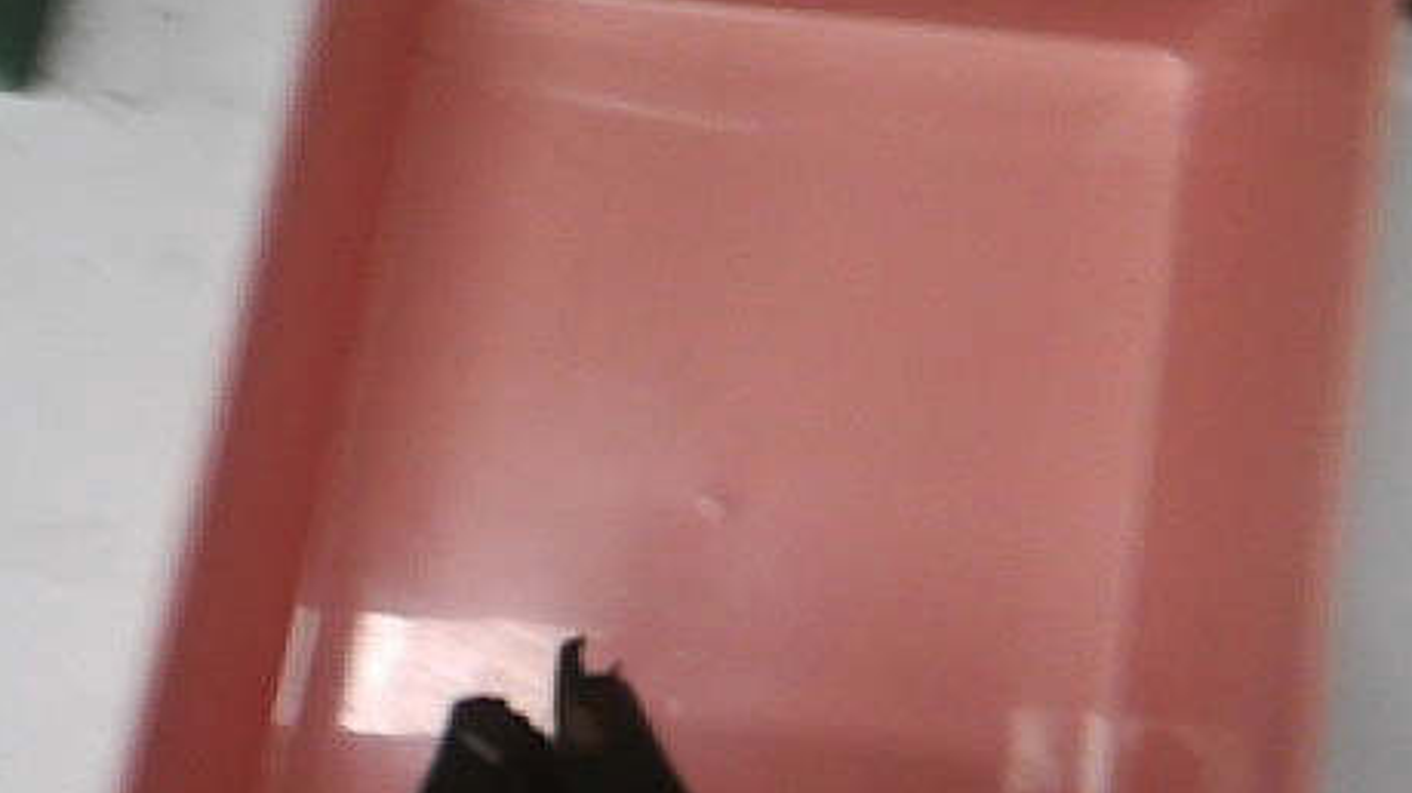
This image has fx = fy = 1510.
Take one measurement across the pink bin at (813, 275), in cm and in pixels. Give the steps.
Actual size: about 23.3 cm
Edges: (222, 436), (1329, 562)
Apparent size = sqrt((1329 - 222)^2 + (562 - 436)^2) = 1114 px
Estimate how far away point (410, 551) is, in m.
0.415
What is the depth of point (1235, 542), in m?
0.350
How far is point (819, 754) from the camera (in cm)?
40.0
